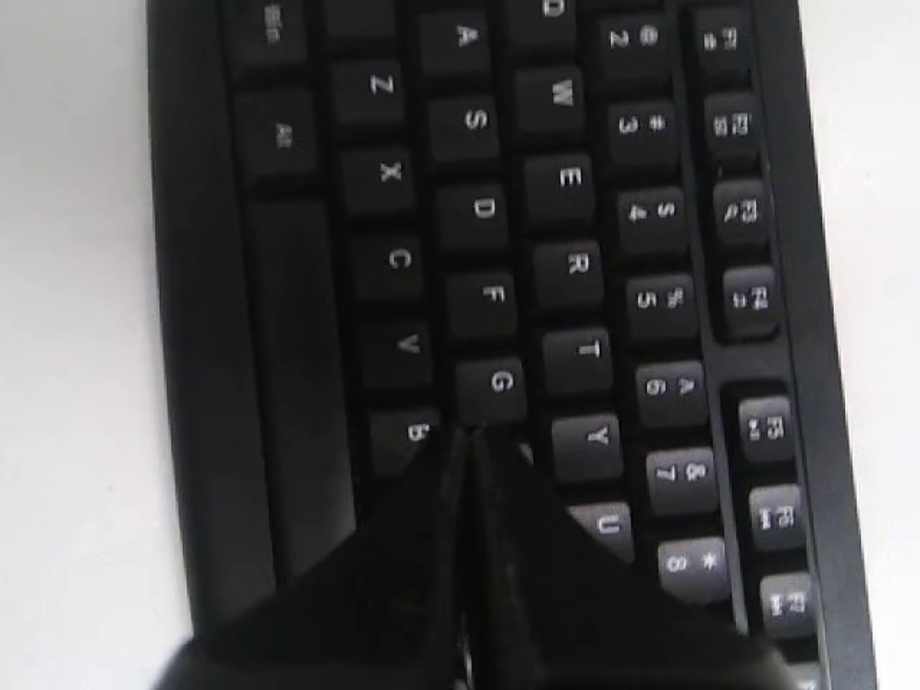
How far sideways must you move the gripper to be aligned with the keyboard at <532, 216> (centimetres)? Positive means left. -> -1.4
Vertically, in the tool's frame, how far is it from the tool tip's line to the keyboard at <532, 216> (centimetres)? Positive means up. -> 4.1
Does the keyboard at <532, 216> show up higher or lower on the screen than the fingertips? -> higher
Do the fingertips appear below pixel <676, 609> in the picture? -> no
